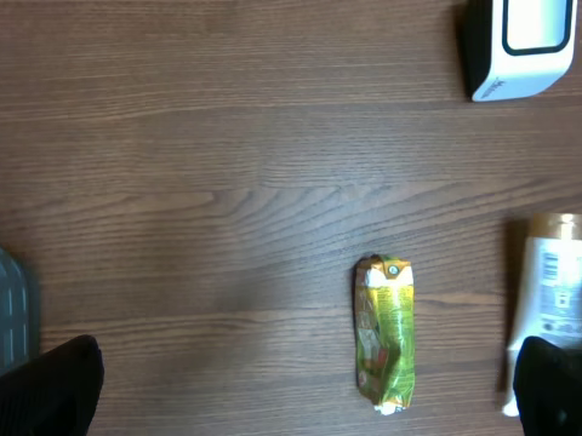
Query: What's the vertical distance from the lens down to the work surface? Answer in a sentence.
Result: It's 16.0 in up.
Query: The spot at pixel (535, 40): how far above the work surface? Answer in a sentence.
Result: Its height is 2.7 in.
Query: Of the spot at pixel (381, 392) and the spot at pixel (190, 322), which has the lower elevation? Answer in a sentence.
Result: The spot at pixel (190, 322) is lower.
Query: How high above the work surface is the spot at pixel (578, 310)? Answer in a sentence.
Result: Its height is 1.7 in.
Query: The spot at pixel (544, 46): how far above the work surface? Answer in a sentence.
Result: Its height is 2.6 in.
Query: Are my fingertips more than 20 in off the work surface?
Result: Nope.
